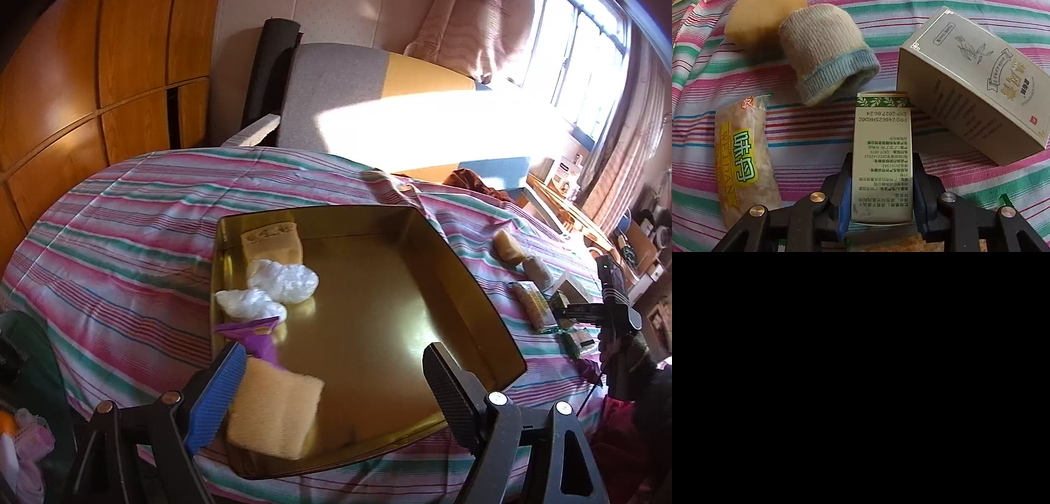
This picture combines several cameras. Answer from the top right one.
Depth to the rolled sock seen at (825, 55), please. Report lengths in cm. Round it.
=> 12 centimetres
gripper aperture needed for the small green-banded box seen at (882, 148)? Report lengths in cm. Round it.
=> 3 centimetres
Quick check: how far is the small green-banded box seen at (882, 148) from the rolled sock seen at (825, 55)? Report lengths in cm. Round it.
=> 6 centimetres
What's the depth to the small green-banded box seen at (882, 148)? Report lengths in cm. Round it.
=> 10 centimetres
